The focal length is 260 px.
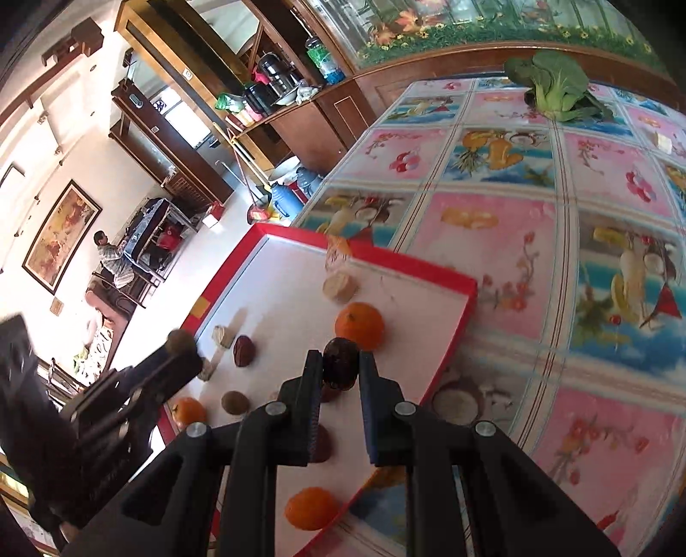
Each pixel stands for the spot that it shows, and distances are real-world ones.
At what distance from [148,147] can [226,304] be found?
15.127 feet

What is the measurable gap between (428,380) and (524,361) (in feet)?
0.205

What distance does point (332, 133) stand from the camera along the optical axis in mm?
1265

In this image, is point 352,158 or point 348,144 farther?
point 348,144

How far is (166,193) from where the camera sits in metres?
3.721

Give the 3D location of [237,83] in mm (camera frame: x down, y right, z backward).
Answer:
(-1565, -777, -1438)

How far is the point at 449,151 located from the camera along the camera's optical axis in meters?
0.265

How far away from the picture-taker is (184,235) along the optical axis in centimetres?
341.4

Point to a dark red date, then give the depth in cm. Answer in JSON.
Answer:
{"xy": [340, 362], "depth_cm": 11.9}

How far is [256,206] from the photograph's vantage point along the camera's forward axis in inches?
84.38

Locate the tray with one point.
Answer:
[454,317]

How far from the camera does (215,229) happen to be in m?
2.809

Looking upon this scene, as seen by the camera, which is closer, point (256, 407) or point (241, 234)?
point (256, 407)

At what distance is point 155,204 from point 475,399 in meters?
3.985

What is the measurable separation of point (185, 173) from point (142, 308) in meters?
1.966

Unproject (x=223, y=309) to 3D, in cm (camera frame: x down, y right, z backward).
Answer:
(2.3, -13.6, -28.7)

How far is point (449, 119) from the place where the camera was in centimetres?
30.7

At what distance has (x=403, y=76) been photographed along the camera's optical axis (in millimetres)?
911

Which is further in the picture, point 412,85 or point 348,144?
point 348,144
